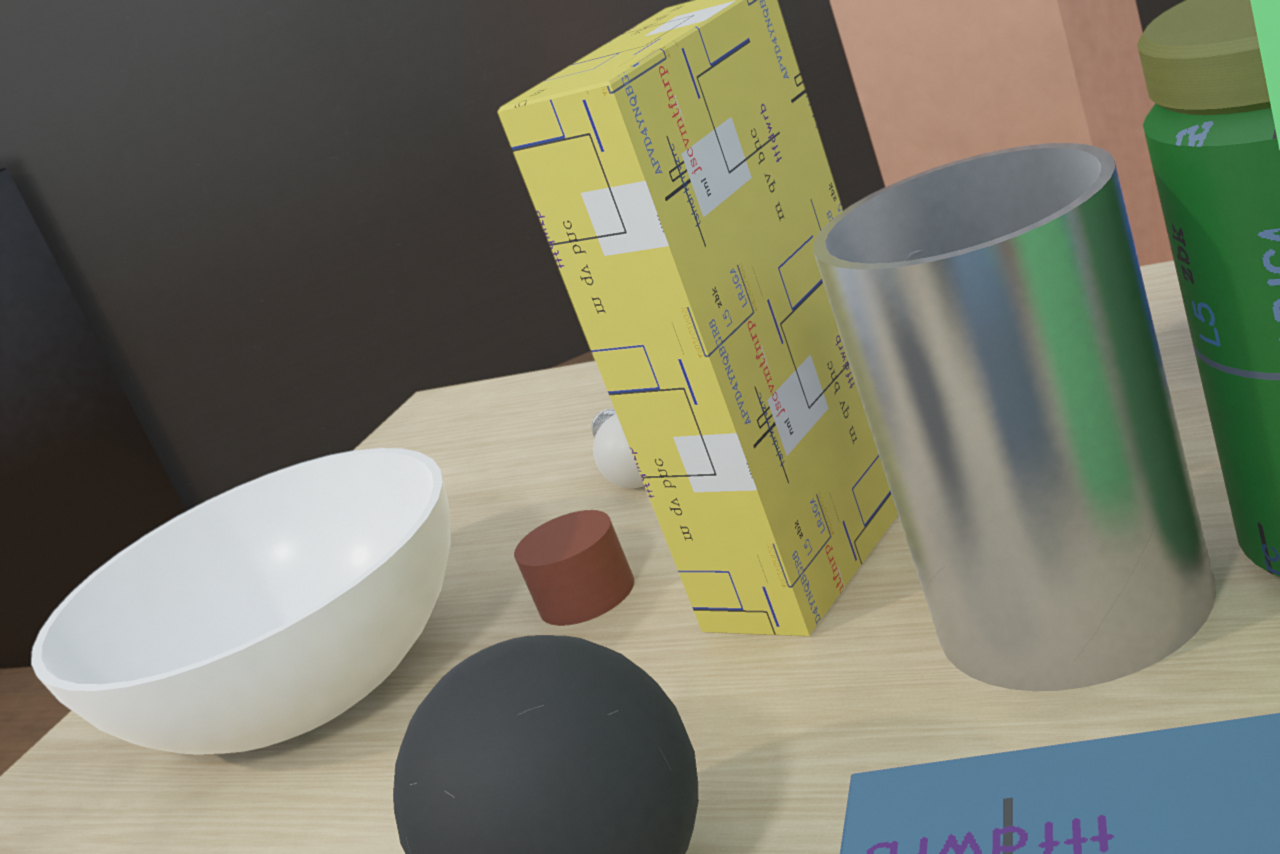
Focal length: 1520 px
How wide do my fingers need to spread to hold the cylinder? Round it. 3 cm.
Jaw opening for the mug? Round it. 7 cm.
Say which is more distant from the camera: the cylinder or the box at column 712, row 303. The cylinder.
